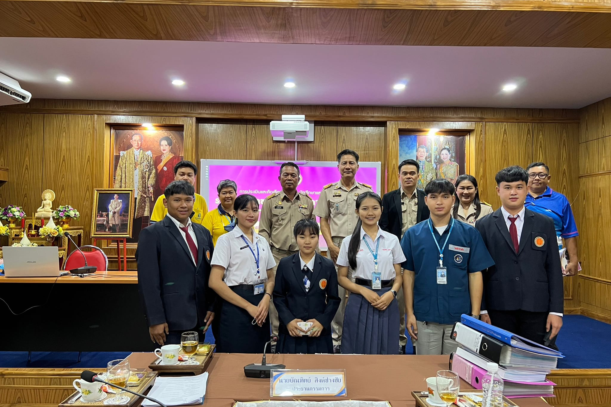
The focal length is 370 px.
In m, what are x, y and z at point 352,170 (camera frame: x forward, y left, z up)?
(3.56, -0.45, 0.32)

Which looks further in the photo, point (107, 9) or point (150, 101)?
point (150, 101)

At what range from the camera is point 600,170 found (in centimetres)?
574

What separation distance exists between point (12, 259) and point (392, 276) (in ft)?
11.0

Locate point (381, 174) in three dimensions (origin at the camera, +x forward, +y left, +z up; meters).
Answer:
(6.40, -1.31, 0.50)

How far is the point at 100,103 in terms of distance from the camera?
19.7 ft

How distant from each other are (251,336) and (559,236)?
3752mm

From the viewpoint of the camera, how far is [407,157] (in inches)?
251

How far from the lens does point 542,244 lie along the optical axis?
7.63 ft

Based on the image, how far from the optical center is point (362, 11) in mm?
1896

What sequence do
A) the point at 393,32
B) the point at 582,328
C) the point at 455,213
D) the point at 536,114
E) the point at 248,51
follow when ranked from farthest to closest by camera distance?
the point at 536,114 → the point at 582,328 → the point at 248,51 → the point at 455,213 → the point at 393,32

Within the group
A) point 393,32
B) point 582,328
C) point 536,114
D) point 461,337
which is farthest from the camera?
point 536,114

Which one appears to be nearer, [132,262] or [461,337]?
[461,337]

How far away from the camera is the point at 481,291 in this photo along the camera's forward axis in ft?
7.57

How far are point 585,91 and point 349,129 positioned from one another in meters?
3.47

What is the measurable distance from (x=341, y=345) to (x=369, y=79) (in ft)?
11.9

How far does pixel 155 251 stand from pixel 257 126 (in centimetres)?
439

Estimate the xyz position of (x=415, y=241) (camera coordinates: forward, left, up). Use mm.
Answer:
(2414, -712, -244)

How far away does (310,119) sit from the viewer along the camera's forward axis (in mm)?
6238

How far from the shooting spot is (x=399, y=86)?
5.21m

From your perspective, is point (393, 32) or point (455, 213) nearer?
point (393, 32)

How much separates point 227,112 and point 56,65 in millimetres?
2376

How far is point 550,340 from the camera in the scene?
2359 millimetres
